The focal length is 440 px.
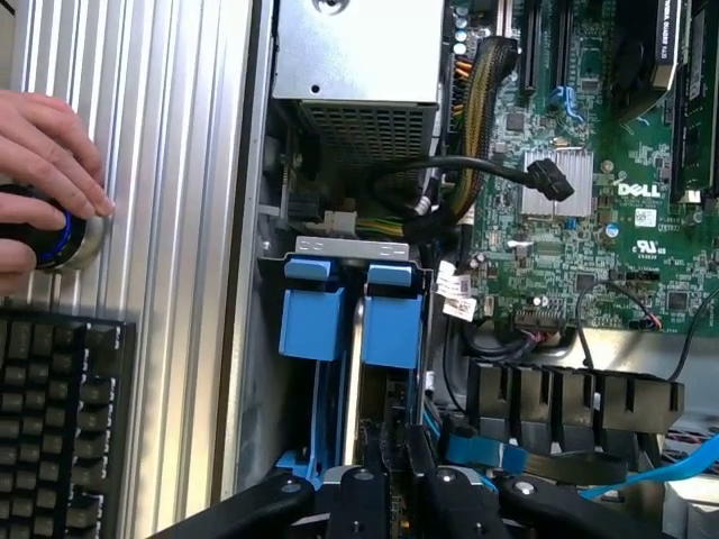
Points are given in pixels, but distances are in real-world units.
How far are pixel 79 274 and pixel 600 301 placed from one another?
1.268ft

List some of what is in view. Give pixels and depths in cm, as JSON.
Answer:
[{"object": "keyboard", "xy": [56, 426], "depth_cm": 30.6}, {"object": "disk", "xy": [358, 337], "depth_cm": 17.3}]

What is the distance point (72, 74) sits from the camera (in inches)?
14.12

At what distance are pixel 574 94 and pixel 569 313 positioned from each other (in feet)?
0.477

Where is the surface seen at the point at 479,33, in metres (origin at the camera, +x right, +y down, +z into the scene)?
(0.082, -0.164, 0.297)

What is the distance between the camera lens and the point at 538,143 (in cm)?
29.3

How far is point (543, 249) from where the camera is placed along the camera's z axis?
11.44 inches

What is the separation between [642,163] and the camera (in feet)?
0.939

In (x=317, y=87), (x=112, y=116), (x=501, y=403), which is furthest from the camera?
(x=112, y=116)

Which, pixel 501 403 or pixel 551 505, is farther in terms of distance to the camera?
pixel 501 403

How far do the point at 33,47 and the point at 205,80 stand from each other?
0.508 feet

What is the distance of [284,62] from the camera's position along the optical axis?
0.541ft

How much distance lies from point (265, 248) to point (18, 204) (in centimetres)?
21.8

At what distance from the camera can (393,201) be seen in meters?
0.287

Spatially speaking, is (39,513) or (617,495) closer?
(617,495)

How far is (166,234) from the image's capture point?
34.4cm

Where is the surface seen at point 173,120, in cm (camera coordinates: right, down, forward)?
(-14.6, -12.2, 34.7)

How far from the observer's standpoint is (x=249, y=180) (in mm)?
161
